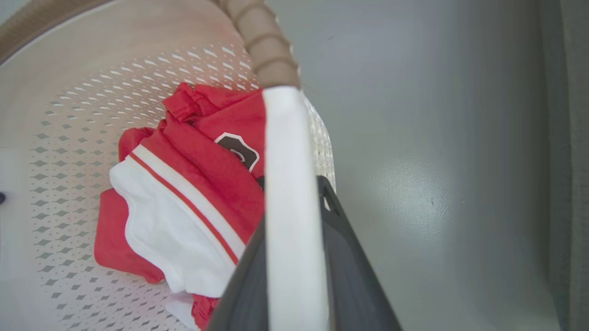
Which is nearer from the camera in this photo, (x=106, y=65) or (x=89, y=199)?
(x=106, y=65)

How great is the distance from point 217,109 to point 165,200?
0.074 meters

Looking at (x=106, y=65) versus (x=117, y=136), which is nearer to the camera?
(x=106, y=65)

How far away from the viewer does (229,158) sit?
0.504 feet

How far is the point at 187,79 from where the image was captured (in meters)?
0.174

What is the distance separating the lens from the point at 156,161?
0.152 meters

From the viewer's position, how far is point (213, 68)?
0.161m

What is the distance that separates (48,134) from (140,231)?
117 mm

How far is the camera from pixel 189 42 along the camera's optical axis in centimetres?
14.1

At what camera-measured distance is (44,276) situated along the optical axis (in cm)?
16.7

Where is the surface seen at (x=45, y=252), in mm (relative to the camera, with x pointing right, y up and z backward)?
(-201, -71, -170)

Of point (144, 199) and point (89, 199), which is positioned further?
point (89, 199)

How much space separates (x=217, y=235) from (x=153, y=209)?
54mm

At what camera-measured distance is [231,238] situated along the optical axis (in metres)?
0.135

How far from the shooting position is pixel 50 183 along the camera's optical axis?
0.179m

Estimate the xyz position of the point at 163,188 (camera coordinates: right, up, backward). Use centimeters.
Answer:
(-8.6, -1.5, -14.7)

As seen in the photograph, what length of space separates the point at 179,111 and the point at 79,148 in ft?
0.358

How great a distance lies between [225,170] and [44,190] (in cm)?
16.3

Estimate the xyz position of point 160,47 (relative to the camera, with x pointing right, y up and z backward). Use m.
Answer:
(-0.088, 0.078, -0.146)

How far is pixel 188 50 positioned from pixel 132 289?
8.17 inches

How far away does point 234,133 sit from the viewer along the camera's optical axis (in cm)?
16.4
